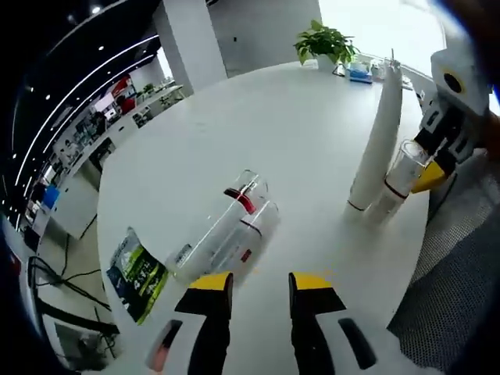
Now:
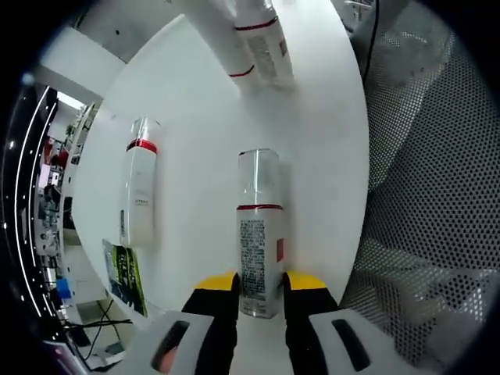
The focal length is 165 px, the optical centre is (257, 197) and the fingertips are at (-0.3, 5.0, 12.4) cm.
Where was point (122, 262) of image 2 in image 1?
[143, 267]
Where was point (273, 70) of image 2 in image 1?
[380, 221]
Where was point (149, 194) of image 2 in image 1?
[221, 248]
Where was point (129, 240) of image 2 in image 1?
[178, 271]
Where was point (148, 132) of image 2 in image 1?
[253, 190]
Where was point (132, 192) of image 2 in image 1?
[210, 239]
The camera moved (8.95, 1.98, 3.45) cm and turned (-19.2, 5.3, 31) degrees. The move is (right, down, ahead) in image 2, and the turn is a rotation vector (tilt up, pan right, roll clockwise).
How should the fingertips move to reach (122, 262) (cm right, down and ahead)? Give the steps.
In image 1: (143, 267)
Lens distortion: too large to triangulate
Estimated depth ≈ 18.8 cm
Right of the camera ≈ -22.4 cm
Down from the camera ≈ 10.7 cm
Offset = (right, down, depth) − fingertips = (-22.4, 10.7, 18.8) − (-0.3, 5.0, 12.4) = (-22.1, 5.7, 6.4) cm
Between the fingers? no
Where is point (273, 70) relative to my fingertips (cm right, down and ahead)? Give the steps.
In image 1: (380, 221)
Lens distortion: too large to triangulate
Estimated depth ≈ 11.3 cm
Right of the camera ≈ 1.4 cm
Down from the camera ≈ -11.1 cm
Offset = (right, down, depth) − fingertips = (1.4, -11.1, 11.3) − (-0.3, 5.0, 12.4) = (1.7, -16.1, -1.1) cm
Between the fingers? no
